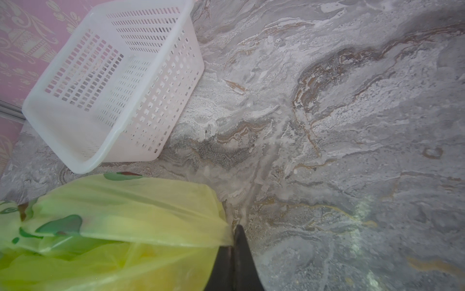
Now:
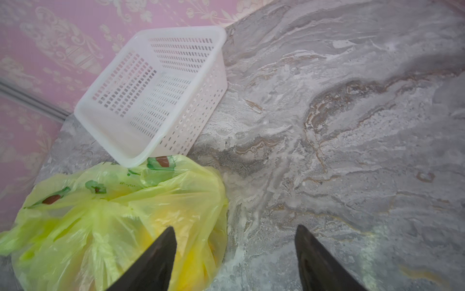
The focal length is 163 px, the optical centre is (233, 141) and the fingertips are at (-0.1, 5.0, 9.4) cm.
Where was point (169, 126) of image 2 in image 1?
[127, 117]
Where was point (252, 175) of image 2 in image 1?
[237, 166]
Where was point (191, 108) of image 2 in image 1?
[159, 94]
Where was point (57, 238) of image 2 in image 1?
out of view
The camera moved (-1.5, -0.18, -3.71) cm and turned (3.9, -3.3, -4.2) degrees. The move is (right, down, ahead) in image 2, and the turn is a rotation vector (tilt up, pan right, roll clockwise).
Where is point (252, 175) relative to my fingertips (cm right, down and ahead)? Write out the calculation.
Same point in image 1: (237, 166)
Lens distortion: small
Without the rotation = (237, 166) rotated by (-3.9, 3.3, 4.2) degrees = (244, 178)
Shift in x = 244 − 252 = -8 px, too small to triangulate
Depth by eye ≈ 26.0 cm
Right of the camera ≈ 3.0 cm
Down from the camera ≈ 5.0 cm
From the fingertips = (right, down, depth) − fingertips = (3.0, 5.0, 26.0) − (-0.1, 5.0, 9.4) = (3.1, 0.0, 16.6) cm
Would closing now pinch that exact spot? no
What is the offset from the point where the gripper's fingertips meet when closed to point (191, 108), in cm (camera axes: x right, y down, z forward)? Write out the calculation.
Same point in image 1: (159, 94)
Lens distortion: small
Without the rotation = (159, 94) rotated by (-3.9, 3.3, 4.2) degrees = (174, 102)
Shift in x = 174 − 191 = -17 px
Pixels from centre = 174 − 233 = -59 px
Depth = (focal length × move right − pixels from centre × move ahead) / shift = (163 × (-1.5) − (-59) × (-3.71)) / (-17) = (-244.5 − 218.89) / (-17) = -463.39 / (-17) = 27.3 cm
Right of the camera ≈ -7.1 cm
Down from the camera ≈ -5.2 cm
From the fingertips = (right, down, depth) − fingertips = (-7.1, -5.2, 27.3) − (-0.1, 5.0, 9.4) = (-7.0, -10.2, 17.9) cm
Would closing now pinch that exact spot? no
